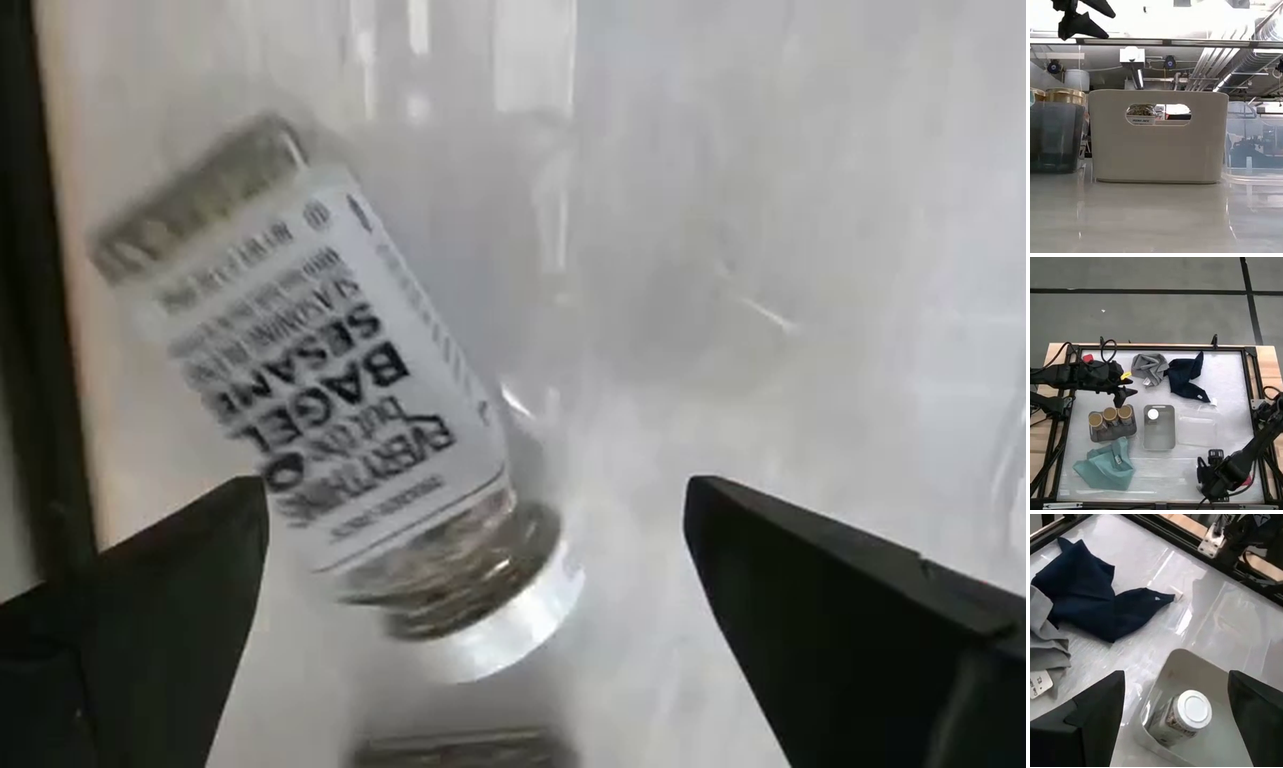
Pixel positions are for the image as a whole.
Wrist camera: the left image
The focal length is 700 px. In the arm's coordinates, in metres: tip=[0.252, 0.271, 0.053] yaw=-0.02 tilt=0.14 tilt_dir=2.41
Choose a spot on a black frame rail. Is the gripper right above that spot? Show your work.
Black frame rail: pixel (2, 320)
Going straight down, the gripper lands at: (487, 454)
Gap right in the image ≈ -0.118 m
Gap up in the image ≈ 0.018 m
Image right, in the arm's axes = (cos(yaw), sin(yaw)) = (cos(-0.02), sin(-0.02)) = (1.000, -0.020)
Image up, in the arm's axes = (-sin(yaw), cos(yaw)) = (0.020, 1.000)
Move = gap right · image right + gap up · image up = -0.118 · (1.000, -0.020) + 0.018 · (0.020, 1.000) = (-0.118, 0.020) m
Goal = tip + move = (0.252, 0.271) + (-0.118, 0.020) = (0.134, 0.291) m
Length of the move = √((-0.118)² + 0.020²) = 0.120 m
Lined up (within 0.02 m)? 0.120 ≥ 0.02, so no
